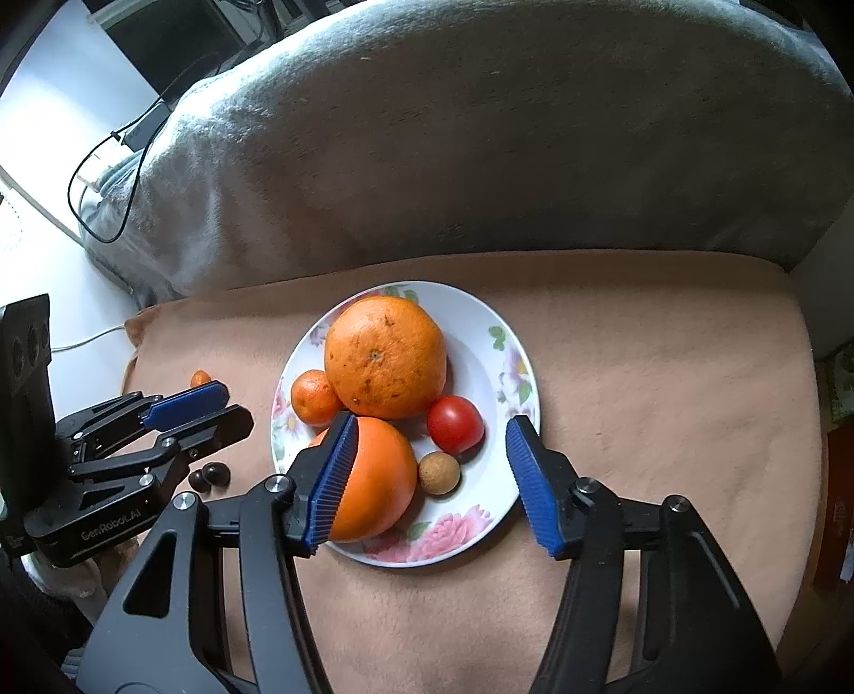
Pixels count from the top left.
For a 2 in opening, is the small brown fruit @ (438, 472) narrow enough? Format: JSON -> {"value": true}
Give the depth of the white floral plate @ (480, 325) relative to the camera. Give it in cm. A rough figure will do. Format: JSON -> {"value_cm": 19}
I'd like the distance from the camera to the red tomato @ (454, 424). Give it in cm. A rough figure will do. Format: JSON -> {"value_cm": 17}
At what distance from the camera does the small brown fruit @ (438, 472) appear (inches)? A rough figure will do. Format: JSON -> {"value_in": 7}
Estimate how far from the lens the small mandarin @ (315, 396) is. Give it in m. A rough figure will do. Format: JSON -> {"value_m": 0.19}
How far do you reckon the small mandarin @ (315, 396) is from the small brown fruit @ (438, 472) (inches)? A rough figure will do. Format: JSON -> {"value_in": 3}
